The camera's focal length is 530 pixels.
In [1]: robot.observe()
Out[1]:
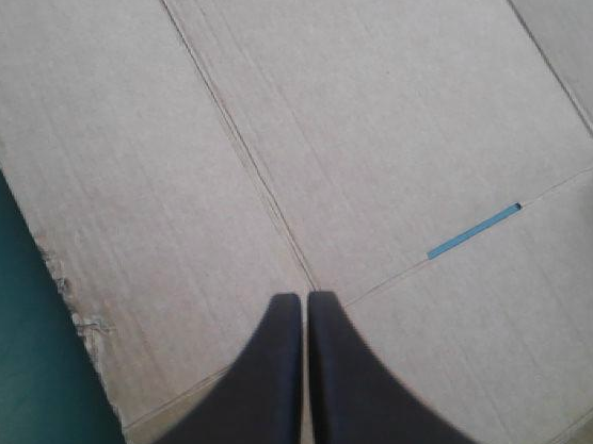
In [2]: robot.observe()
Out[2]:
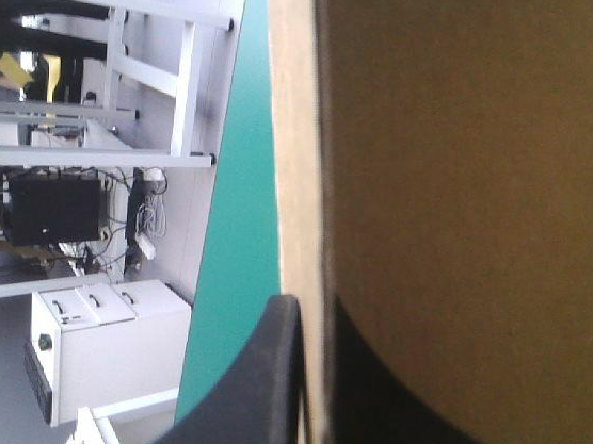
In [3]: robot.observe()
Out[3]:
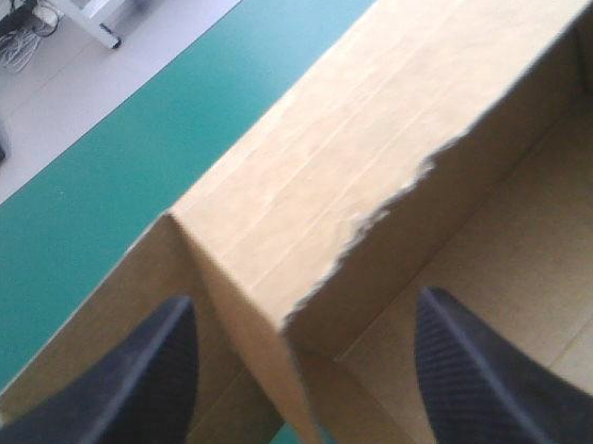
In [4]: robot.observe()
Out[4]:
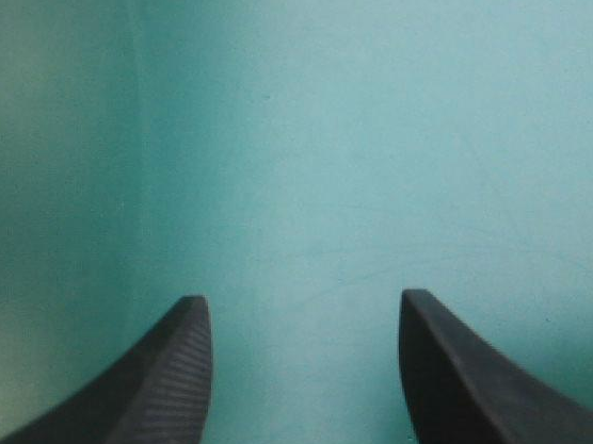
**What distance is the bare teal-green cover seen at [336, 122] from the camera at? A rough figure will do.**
It's 352 mm away.

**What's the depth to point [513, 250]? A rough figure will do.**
That's 355 mm.

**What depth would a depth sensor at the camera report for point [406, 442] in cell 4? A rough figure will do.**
Its depth is about 312 mm.

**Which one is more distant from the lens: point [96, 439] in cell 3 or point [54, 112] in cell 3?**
Point [54, 112] in cell 3 is further.

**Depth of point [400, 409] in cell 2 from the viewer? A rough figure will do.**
Somewhere near 74 mm.

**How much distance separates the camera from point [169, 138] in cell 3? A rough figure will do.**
Looks like 578 mm.

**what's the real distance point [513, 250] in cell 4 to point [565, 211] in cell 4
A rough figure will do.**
It's about 53 mm.

